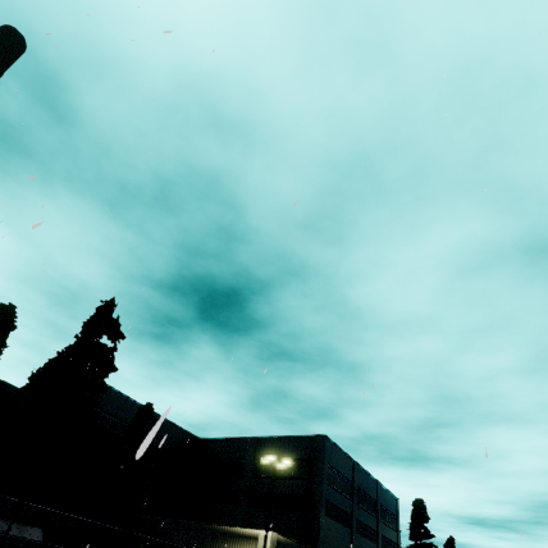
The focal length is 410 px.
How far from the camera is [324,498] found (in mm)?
35998

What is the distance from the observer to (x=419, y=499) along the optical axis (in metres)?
69.1

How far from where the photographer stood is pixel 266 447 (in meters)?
41.6

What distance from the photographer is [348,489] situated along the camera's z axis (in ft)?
137

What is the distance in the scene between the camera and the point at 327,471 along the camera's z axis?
37722 millimetres

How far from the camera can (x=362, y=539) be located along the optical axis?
137 ft

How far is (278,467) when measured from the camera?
130ft

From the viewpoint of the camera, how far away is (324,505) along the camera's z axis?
117 feet
